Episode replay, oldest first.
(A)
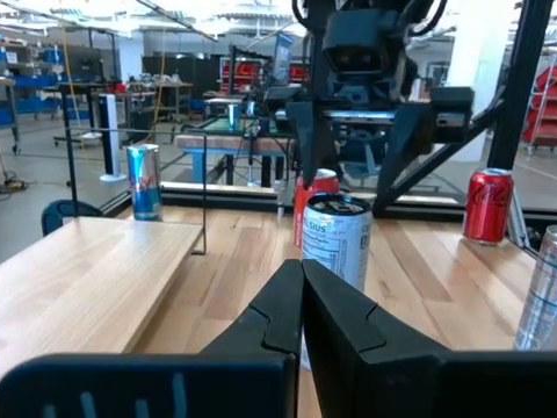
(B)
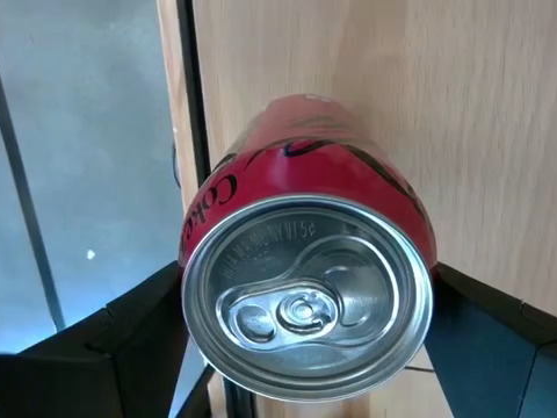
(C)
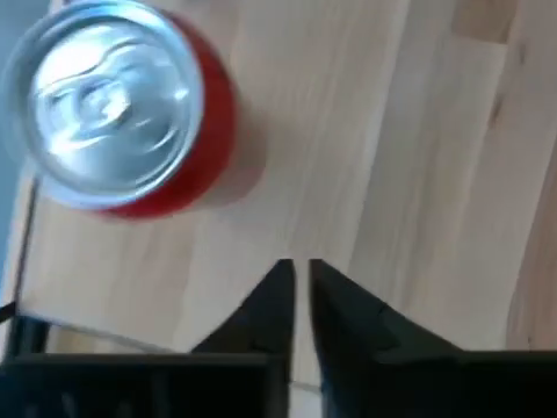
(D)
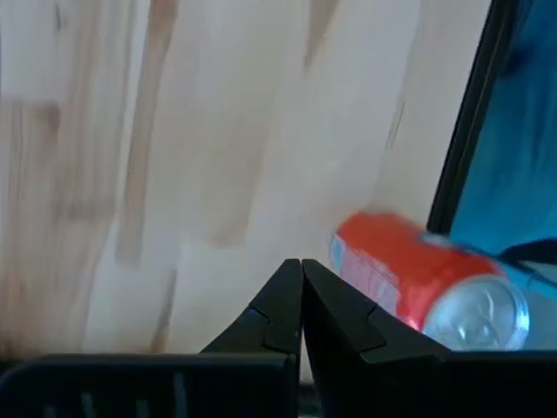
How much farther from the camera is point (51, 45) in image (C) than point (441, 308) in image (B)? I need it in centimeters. 4.9 centimetres.
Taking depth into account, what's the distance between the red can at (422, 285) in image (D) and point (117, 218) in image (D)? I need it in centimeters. 19.7 centimetres.
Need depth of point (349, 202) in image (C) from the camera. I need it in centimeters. 21.2 centimetres.
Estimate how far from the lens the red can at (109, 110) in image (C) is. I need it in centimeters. 14.0 centimetres.
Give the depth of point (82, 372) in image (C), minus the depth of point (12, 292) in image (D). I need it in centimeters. -21.7 centimetres.
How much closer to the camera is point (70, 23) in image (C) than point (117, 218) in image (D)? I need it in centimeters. 12.1 centimetres.
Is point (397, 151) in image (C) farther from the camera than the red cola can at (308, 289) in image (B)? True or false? True.
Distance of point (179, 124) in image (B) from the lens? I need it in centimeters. 20.3 centimetres.
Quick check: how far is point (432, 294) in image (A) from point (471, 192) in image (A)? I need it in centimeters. 25.0 centimetres.
